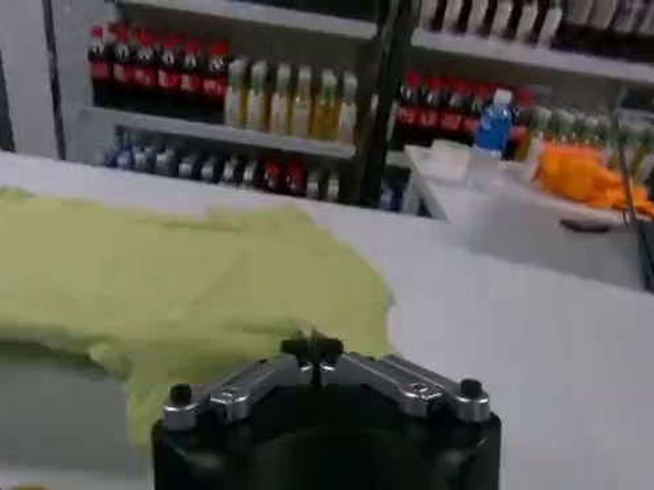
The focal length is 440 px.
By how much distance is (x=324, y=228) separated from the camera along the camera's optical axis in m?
0.66

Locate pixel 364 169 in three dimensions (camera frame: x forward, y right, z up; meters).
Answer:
(1.364, 0.112, 0.229)

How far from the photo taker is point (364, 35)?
4.366 feet

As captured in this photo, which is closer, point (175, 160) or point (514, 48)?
point (514, 48)

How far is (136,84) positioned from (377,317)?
1240 mm

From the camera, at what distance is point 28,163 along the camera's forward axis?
2.291 ft

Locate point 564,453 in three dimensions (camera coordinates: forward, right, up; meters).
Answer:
(0.345, 0.182, -0.161)

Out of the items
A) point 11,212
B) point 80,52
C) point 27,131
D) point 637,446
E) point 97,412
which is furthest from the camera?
point 27,131

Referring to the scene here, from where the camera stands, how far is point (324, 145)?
1417 millimetres

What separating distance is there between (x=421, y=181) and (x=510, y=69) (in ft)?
2.81

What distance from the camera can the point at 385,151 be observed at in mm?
1348

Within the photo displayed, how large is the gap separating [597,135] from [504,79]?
1.199 ft

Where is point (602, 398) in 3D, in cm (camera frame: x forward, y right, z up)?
(41.3, 25.2, -14.1)

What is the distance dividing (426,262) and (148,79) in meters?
1.14

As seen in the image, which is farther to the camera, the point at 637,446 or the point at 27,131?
the point at 27,131

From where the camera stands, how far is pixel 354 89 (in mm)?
1382

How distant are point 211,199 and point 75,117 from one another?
0.97 metres

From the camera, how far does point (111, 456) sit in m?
0.27

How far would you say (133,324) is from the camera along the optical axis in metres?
0.38

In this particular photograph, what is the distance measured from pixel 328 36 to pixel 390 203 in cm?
65.6

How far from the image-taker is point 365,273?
0.55 m

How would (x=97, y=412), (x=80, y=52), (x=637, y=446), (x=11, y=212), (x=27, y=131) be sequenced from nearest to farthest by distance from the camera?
1. (x=97, y=412)
2. (x=637, y=446)
3. (x=11, y=212)
4. (x=80, y=52)
5. (x=27, y=131)

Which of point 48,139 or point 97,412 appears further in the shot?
point 48,139
